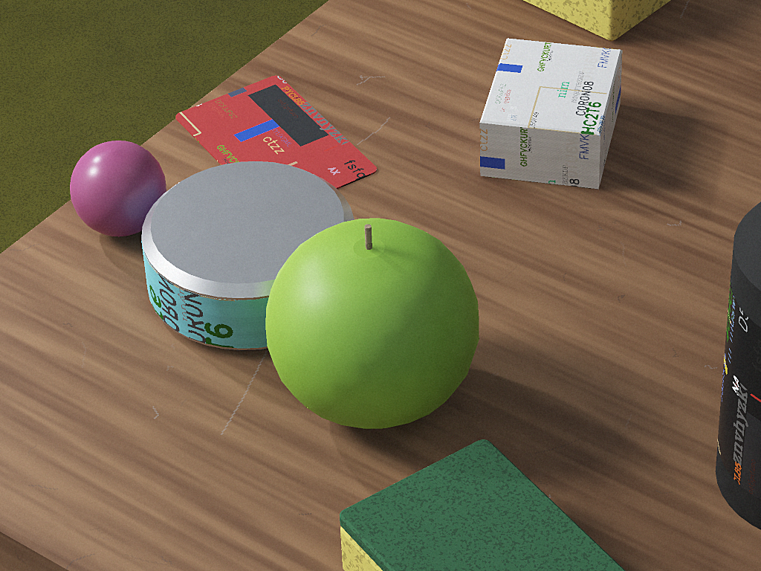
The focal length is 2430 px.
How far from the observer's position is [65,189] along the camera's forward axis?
2279 mm

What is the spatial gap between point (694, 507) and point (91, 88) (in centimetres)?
159.1

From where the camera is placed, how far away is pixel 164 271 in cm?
94.7

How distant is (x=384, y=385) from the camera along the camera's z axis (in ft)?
2.88

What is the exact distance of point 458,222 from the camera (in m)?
1.01

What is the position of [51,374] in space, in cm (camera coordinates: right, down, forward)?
(-12.9, 3.5, 95.2)

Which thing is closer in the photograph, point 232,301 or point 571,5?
point 232,301

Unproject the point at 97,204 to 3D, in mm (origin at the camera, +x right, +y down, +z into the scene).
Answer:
(-115, -33, 990)

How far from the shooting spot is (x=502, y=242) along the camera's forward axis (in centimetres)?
100.4

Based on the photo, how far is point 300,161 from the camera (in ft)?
3.44

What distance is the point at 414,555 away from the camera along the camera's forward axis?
832 millimetres

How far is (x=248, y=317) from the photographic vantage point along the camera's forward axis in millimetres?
942

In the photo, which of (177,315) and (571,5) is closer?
(177,315)

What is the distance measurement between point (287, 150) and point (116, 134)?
1308 mm

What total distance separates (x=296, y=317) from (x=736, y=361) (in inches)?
6.30

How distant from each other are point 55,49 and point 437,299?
5.342 feet

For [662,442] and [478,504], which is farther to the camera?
[662,442]
